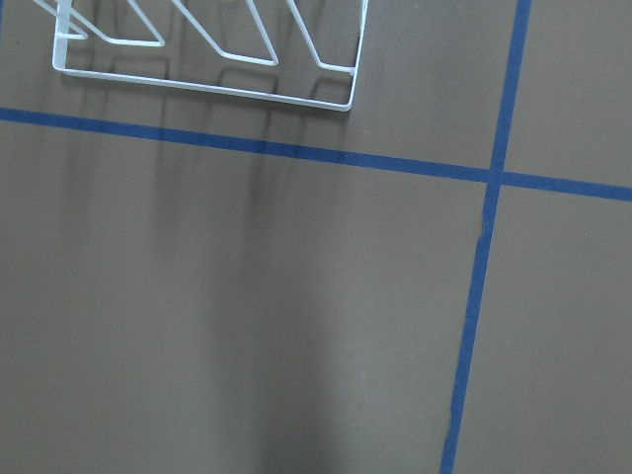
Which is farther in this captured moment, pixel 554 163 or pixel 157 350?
pixel 157 350

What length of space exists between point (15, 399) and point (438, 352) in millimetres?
346

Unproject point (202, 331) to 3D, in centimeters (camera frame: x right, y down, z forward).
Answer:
(-9.0, 7.5, 35.9)

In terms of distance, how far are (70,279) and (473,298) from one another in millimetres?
316

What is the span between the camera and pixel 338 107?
0.335 metres

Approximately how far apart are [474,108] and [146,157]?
0.820 ft

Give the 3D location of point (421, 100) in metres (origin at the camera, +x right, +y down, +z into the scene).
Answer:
(0.076, -0.099, 0.335)

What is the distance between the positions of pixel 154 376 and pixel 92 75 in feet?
0.785

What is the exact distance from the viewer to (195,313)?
35.9 cm

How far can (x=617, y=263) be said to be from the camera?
1.087 ft

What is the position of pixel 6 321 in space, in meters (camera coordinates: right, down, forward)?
(-0.254, 0.070, 0.372)

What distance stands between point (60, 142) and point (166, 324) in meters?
0.165

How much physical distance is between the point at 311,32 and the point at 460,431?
1.053ft

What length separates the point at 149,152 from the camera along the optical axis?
13.92 inches

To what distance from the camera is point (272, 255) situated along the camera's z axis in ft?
1.153

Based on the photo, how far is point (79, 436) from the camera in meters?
0.372

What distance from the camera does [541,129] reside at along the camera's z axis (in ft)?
1.083

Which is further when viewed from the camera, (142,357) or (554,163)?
(142,357)

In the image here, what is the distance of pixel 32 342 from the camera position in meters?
0.371

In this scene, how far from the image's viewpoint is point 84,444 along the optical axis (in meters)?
0.372
